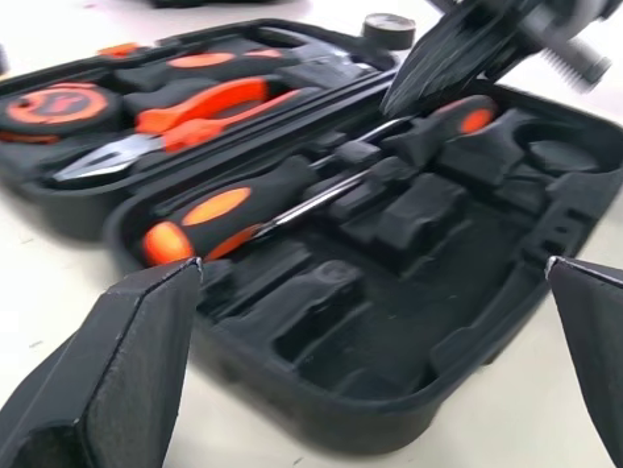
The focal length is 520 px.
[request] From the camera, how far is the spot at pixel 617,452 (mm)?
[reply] 77 mm
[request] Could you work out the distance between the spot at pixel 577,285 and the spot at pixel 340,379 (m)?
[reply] 0.083 m
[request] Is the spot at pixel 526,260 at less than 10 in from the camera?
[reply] yes
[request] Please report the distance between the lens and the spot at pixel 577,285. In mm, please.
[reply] 92 mm
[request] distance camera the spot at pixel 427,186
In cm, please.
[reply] 22.3 cm
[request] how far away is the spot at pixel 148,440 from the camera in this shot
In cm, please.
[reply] 7.5 cm
